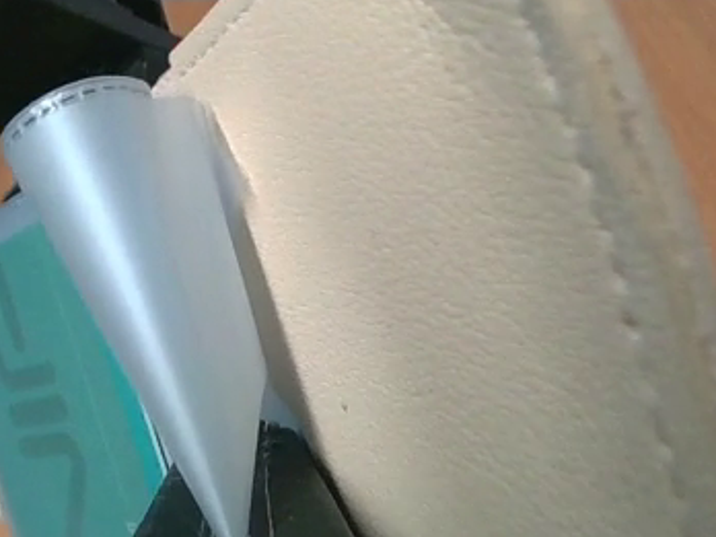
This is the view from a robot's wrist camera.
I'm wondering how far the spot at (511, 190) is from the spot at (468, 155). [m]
Estimated: 0.005 m.
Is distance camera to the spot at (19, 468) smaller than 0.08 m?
No.
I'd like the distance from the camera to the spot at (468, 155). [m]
About 0.072 m from the camera.
